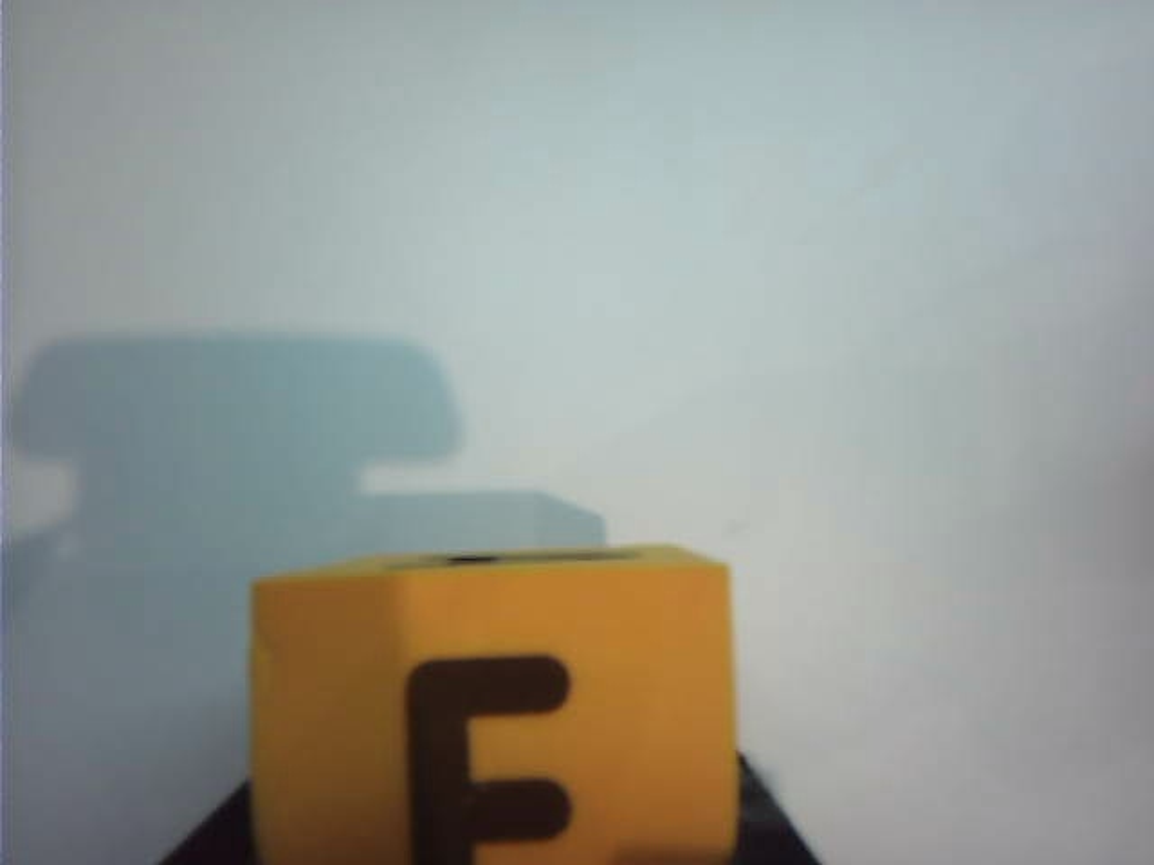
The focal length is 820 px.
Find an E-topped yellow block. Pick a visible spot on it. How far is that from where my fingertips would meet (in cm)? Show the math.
Where the fingertips would meet: pixel (512, 762), depth ~ 9.5 cm
E-topped yellow block: pixel (494, 707), depth ~ 7.6 cm
Forward = object depth - fingertip depth = 7.6 - 9.5 = -1.9 cm
Right of the fingertips ~ 0.0 cm
Down from the fingertips ~ -1.3 cm
Distance = sqrt(forward**2 + right**2 + down**2) = sqrt((-1.9)**2 + 0.0**2 + (-1.3)**2) = 2.3 cm
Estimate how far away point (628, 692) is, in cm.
7.6
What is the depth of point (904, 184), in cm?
17.3
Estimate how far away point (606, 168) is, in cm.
17.2
